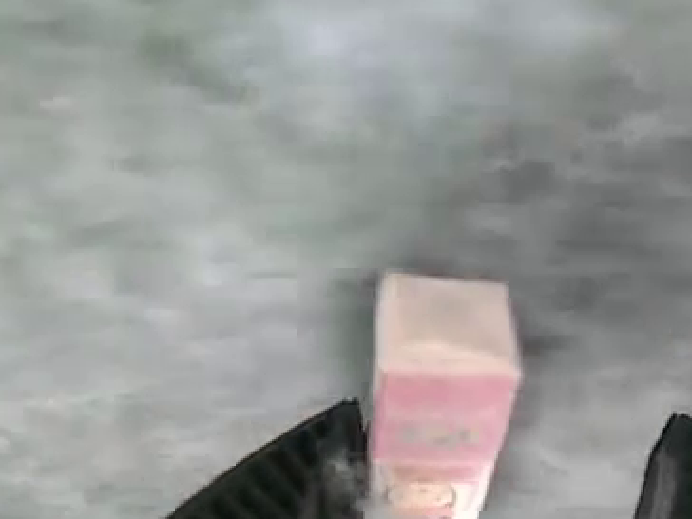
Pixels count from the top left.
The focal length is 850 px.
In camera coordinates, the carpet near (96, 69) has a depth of 4 in.
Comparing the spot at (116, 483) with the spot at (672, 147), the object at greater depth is the spot at (116, 483).
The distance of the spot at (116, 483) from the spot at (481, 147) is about 3 in.
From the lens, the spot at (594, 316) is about 4 in away.
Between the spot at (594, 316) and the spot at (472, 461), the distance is 1 in.
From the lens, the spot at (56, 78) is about 4 in away.
